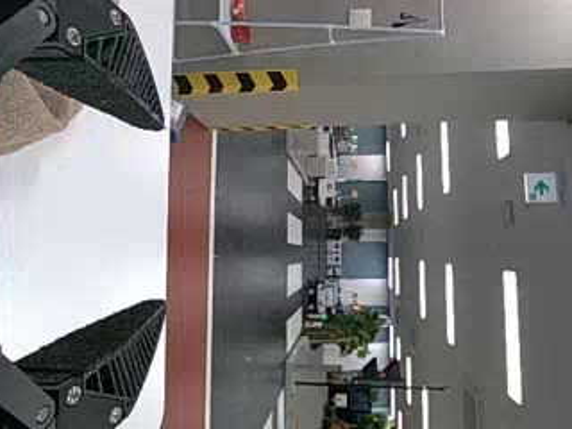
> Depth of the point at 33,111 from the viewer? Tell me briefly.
Approximately 0.4 meters.
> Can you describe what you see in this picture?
The view is turned on its side and shows my two black gripper fingers over a white surface, with a large indoor space beyond that has a dark floor, a reddish strip, plants and rows of ceiling lights.
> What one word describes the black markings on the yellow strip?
Chevrons
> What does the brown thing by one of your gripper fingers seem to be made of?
It seems to be made of a soft, textured fabric.
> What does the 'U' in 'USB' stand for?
Universal
